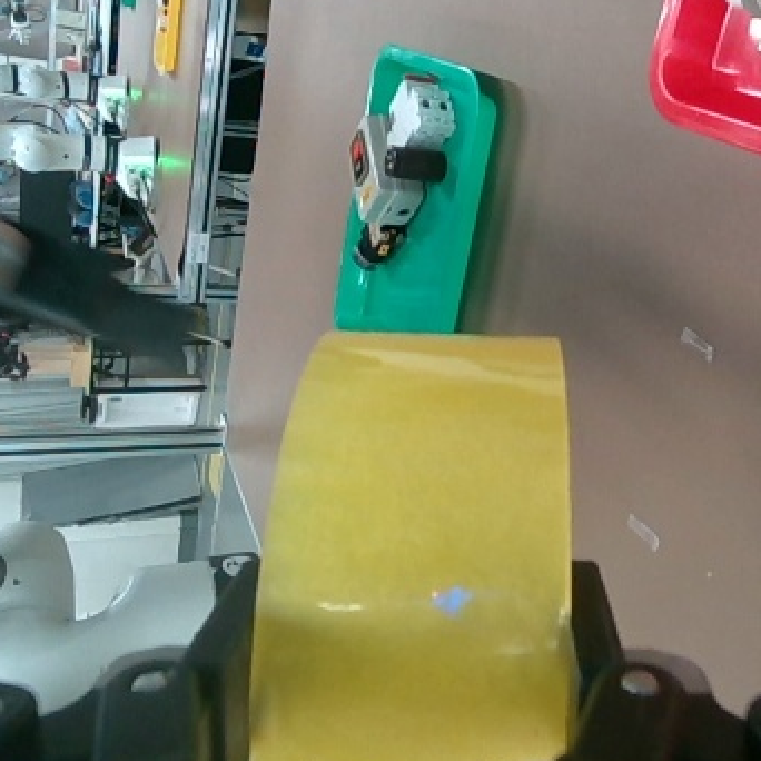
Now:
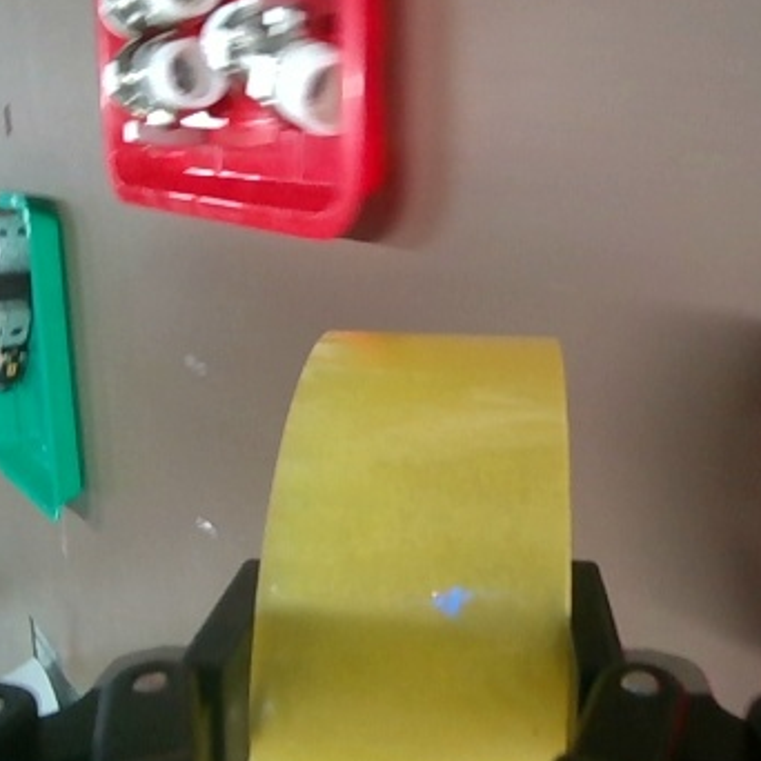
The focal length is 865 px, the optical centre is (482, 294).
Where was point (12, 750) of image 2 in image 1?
on the gripper
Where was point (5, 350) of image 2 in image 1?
[385, 228]
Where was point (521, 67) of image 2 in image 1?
out of view
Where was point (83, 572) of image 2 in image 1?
hidden
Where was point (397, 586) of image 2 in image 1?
moved
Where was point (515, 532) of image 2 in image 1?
moved
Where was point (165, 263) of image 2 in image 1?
[683, 205]
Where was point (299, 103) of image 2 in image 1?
out of view
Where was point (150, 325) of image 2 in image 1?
[623, 270]
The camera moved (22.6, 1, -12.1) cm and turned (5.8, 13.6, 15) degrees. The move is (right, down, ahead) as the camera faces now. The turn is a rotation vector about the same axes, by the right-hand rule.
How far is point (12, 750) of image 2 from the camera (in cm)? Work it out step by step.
In image 1: it moves with the camera, so can't triangulate
Depth by eye ≈ 10.4 cm
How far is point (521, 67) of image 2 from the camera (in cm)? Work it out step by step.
In image 1: out of view, so can't triangulate
Depth by eye ≈ 35.8 cm
